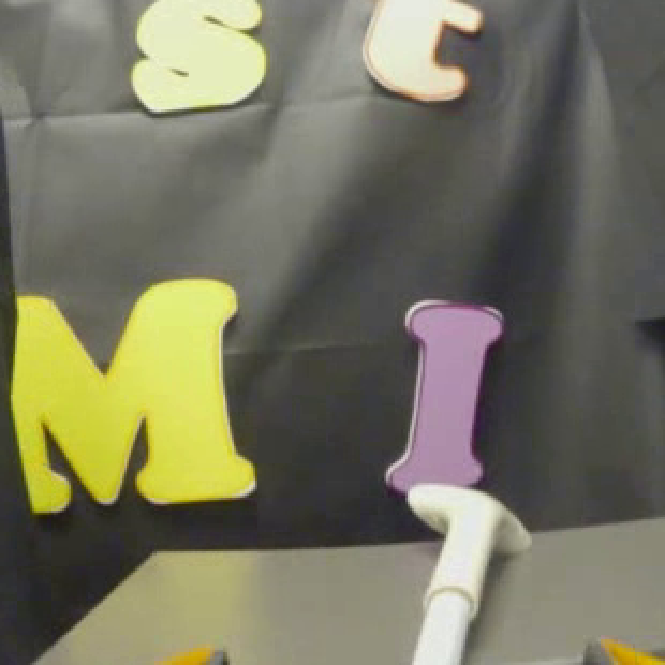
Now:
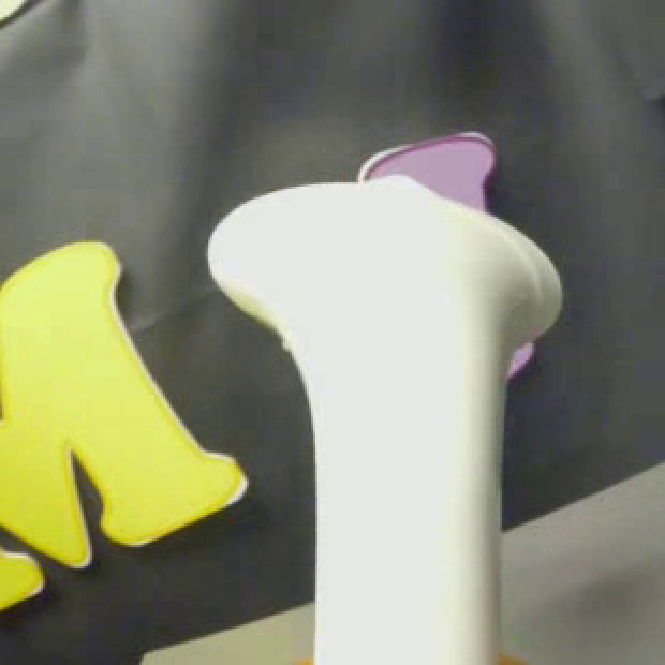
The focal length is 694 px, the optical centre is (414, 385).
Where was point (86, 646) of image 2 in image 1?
[76, 568]
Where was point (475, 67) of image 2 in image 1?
[512, 261]
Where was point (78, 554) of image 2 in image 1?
[107, 493]
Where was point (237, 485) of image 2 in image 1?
[246, 486]
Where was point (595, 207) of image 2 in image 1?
[561, 391]
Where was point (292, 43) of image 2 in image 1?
[406, 205]
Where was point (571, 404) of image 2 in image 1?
hidden
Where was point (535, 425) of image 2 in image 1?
hidden
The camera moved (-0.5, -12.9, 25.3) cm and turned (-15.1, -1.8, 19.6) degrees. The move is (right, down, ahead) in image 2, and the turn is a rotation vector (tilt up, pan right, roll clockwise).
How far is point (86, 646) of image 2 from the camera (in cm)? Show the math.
Match in image 1: (76, 568)
Lens distortion: too large to triangulate
Depth ≈ 61.0 cm
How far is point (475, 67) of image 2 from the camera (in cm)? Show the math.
Match in image 1: (512, 261)
Lens distortion: too large to triangulate
Depth ≈ 58.8 cm
